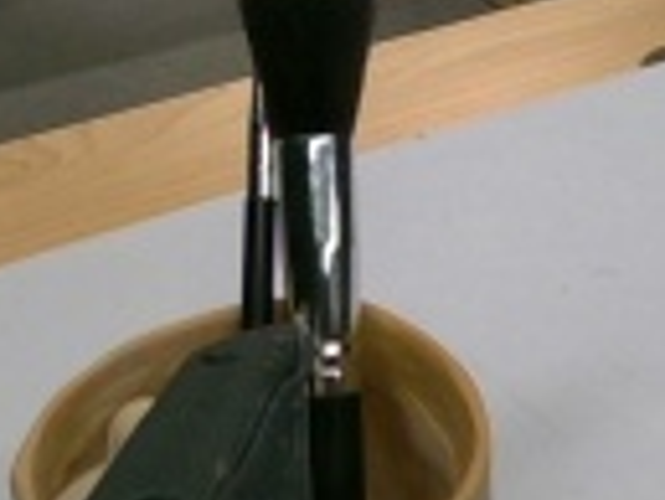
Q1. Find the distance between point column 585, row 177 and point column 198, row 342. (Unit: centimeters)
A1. Roughly 20.0cm in a straight line.

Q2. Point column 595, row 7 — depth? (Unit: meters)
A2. I'd estimate 0.509m.

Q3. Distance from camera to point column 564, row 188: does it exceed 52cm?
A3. no

